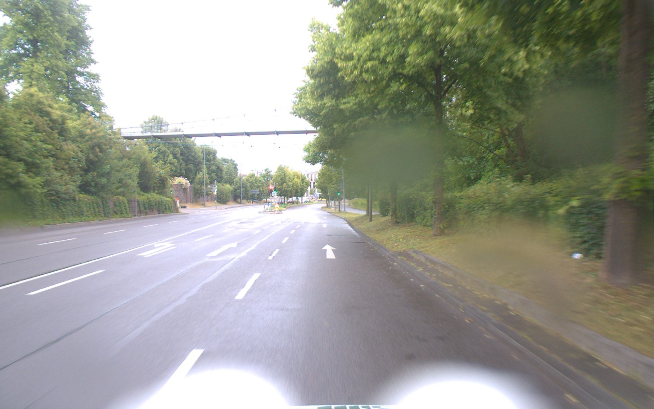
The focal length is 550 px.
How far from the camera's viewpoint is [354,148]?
26.7 metres

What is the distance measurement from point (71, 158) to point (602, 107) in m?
25.7

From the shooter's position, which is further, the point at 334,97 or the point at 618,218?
the point at 334,97

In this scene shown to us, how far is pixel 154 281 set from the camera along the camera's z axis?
418 inches

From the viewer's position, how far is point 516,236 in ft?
40.1

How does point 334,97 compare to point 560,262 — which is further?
point 334,97

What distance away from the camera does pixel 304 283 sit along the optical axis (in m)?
10.5

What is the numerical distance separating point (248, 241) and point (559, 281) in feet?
49.9

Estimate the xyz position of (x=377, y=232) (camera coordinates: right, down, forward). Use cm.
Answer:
(206, 137, 2482)

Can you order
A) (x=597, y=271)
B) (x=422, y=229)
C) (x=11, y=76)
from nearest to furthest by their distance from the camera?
(x=597, y=271)
(x=422, y=229)
(x=11, y=76)

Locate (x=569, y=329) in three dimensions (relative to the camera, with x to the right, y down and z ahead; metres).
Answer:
(2.46, 1.26, 5.70)

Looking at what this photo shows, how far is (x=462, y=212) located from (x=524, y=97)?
451 cm

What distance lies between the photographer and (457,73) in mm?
14550

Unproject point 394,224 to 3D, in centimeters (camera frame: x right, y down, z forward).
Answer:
(298, 106, 2630)

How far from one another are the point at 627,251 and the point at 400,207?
21263 millimetres

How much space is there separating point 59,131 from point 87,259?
18.5m

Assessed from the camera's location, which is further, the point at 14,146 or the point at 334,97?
the point at 14,146

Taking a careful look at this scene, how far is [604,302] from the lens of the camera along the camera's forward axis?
634cm

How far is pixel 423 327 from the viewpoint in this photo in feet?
23.0

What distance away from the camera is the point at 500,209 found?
42.5 feet

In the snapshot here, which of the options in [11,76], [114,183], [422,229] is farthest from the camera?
[11,76]

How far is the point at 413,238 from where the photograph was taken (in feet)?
58.3

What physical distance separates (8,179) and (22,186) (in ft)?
3.51
